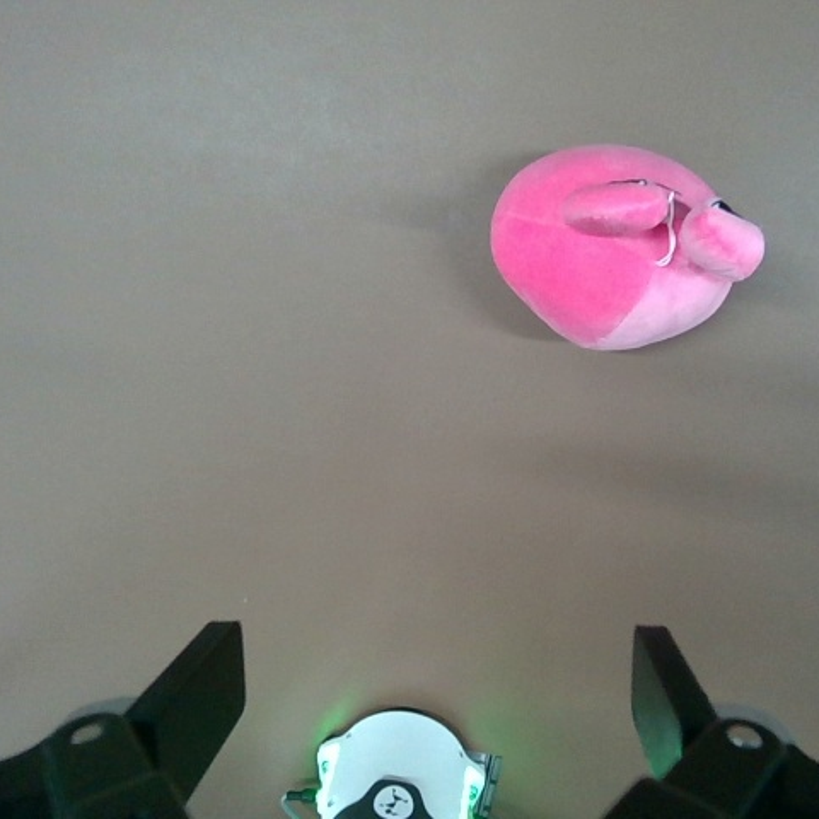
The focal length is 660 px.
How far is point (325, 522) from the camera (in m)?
0.629
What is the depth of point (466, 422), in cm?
59.4
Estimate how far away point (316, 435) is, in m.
0.605
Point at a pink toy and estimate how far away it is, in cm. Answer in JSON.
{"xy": [618, 246], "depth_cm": 42.1}
